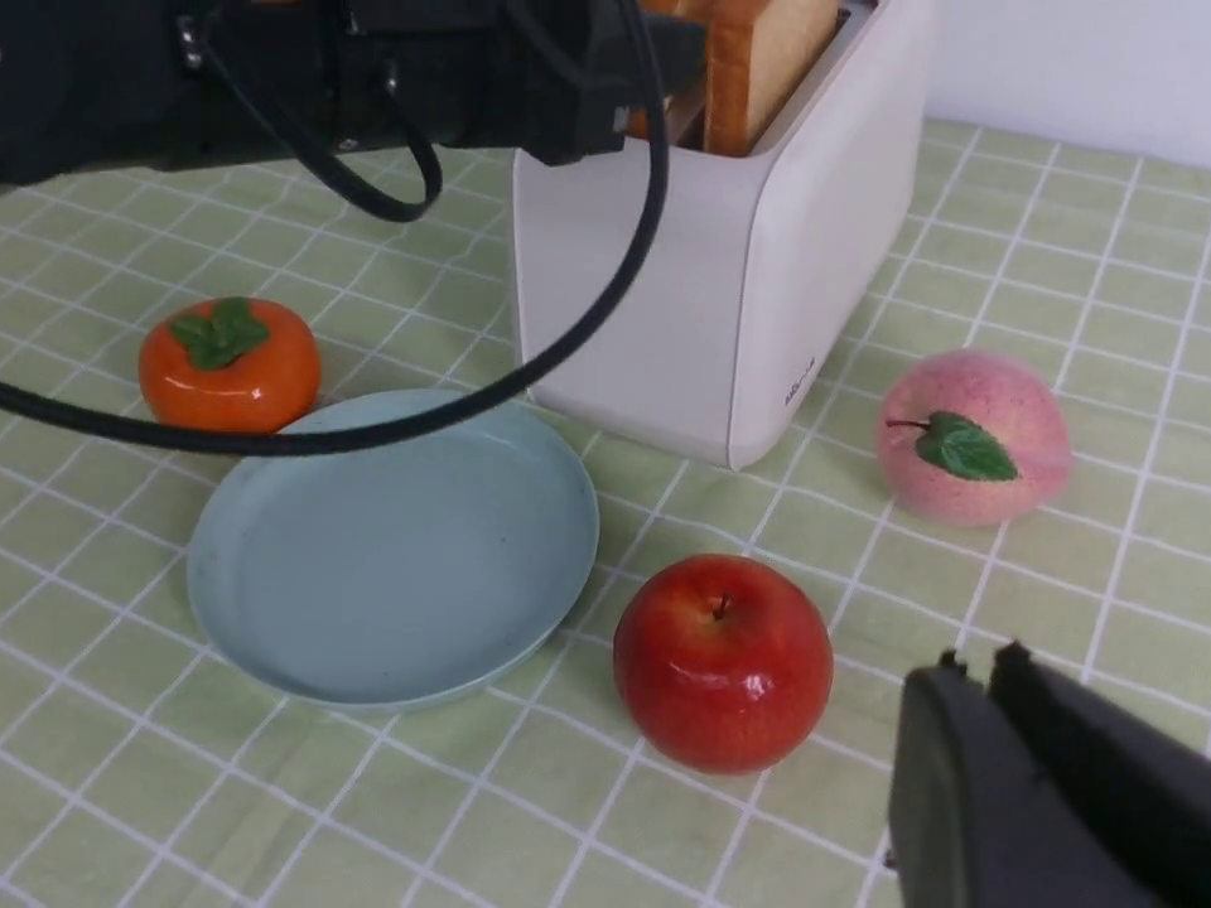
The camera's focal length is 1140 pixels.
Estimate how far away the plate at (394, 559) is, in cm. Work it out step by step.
True size ≈ 18.4 cm
Edge pixels: (194, 613), (599, 527)
Apparent size = √((599 − 194)² + (613 − 527)²) = 414 px
Depth = focal length × true size / apparent size = 1140 × 18.4 / 414 = 50.7 cm
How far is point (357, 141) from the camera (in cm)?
33.4
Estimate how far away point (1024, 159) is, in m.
0.70
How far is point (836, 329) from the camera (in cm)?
55.0
